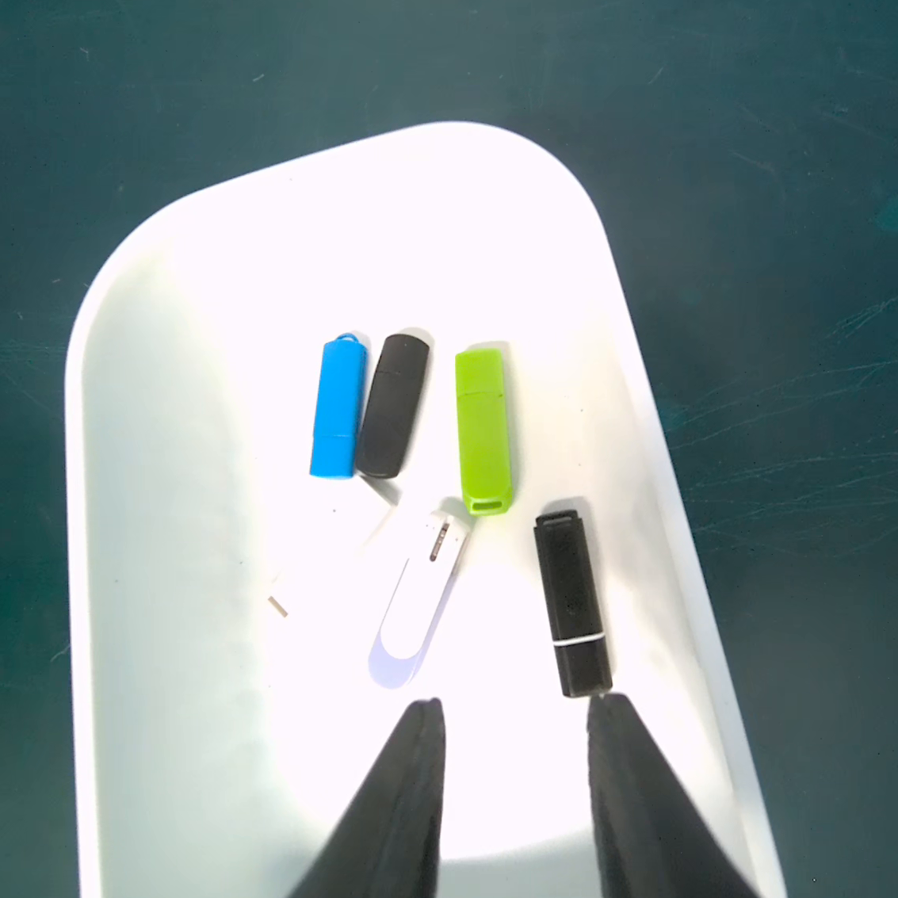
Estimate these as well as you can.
Is the white flash drive near <330, 551> at a distance of less than 240 mm from the tips of the gripper fingers? Write 1 for yes and 0 for no. 1
